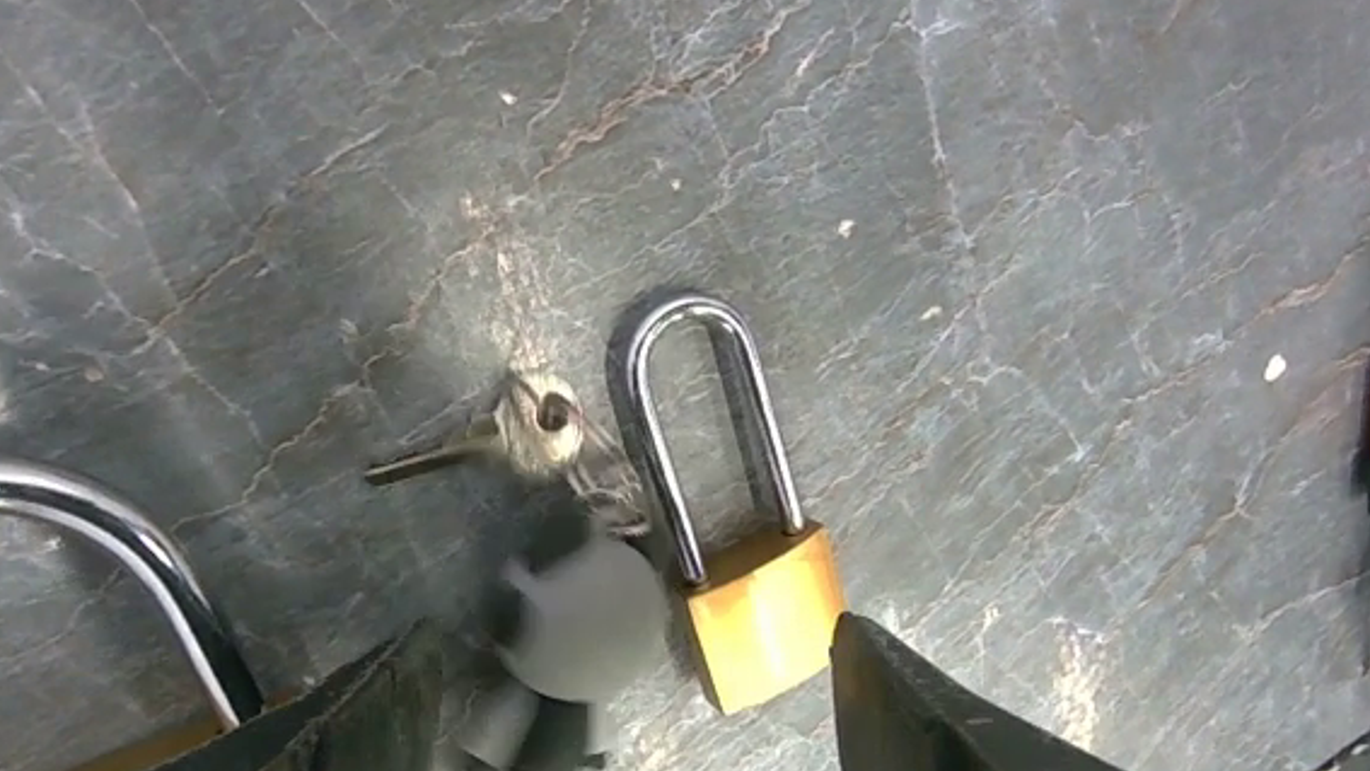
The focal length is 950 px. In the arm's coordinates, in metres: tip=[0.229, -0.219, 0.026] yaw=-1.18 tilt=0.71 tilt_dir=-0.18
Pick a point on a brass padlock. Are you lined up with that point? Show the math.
Brass padlock: pixel (767, 600)
Where the gripper would land if it went straight down: (637, 642)
Error right in the image ≈ 0.028 m
Error up in the image ≈ 0.000 m
Image right, in the arm's axes = (cos(yaw), sin(yaw)) = (cos(-1.18), sin(-1.18)) = (0.381, -0.925)
Image up, in the arm's axes = (-sin(yaw), cos(yaw)) = (0.925, 0.381)
Move = error right * image right + error up * image up = 0.028 * (0.381, -0.925) + 0.000 * (0.925, 0.381) = (0.011, -0.026) m
New position = tip + move = (0.229, -0.219) + (0.011, -0.026) = (0.240, -0.245) m
Distance to move = sqrt(0.011^2 + (-0.026)^2) = 0.028 m
Lined up (within 0.02 m)? 0.028 >= 0.02, so no
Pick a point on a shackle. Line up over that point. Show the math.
Shackle: pixel (692, 305)
Where the gripper would land if it went straight down: (637, 642)
Error right in the image ≈ 0.016 m
Error up in the image ≈ 0.051 m
Image right, in the arm's axes = (cos(yaw), sin(yaw)) = (cos(-1.18), sin(-1.18)) = (0.381, -0.925)
Image up, in the arm's axes = (-sin(yaw), cos(yaw)) = (0.925, 0.381)
Move = error right * image right + error up * image up = 0.016 * (0.381, -0.925) + 0.051 * (0.925, 0.381) = (0.053, 0.005) m
New position = tip + move = (0.229, -0.219) + (0.053, 0.005) = (0.282, -0.214) m
Distance to move = sqrt(0.053^2 + 0.005^2) = 0.053 m
Already lined up (within 0.02 m)? 0.053 >= 0.02, so no
